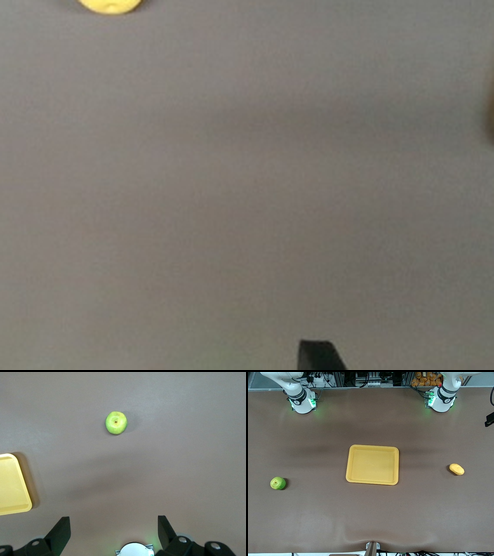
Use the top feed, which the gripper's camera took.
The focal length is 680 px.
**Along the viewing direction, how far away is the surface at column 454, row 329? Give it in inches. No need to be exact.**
about 28 inches

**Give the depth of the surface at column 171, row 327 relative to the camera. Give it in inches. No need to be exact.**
about 27 inches

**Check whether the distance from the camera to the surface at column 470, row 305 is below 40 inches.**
yes

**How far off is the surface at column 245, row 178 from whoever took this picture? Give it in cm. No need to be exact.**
about 62 centimetres

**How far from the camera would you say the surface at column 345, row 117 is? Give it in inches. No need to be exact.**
about 24 inches

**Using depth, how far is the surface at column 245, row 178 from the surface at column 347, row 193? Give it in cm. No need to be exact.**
about 9 centimetres

